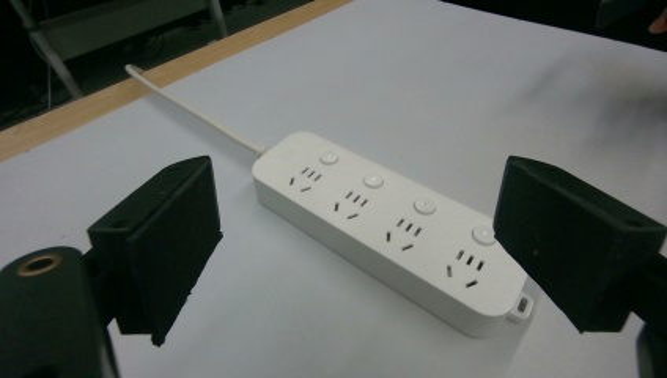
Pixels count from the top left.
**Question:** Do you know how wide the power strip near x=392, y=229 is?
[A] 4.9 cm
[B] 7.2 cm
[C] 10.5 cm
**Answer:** B

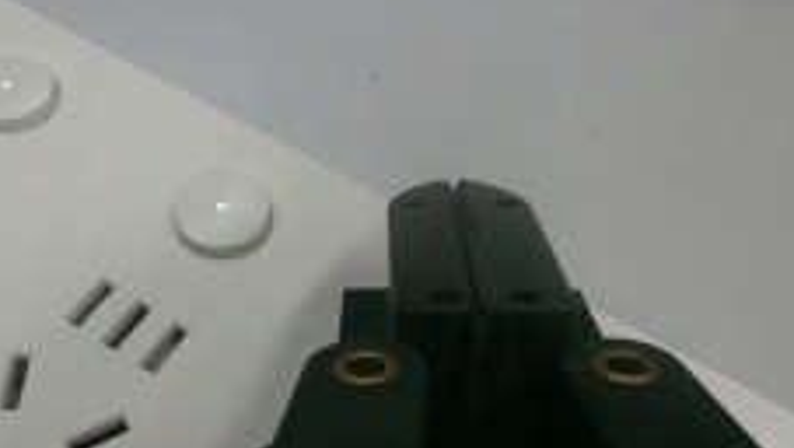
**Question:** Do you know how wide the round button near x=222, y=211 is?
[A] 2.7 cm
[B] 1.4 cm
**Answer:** B

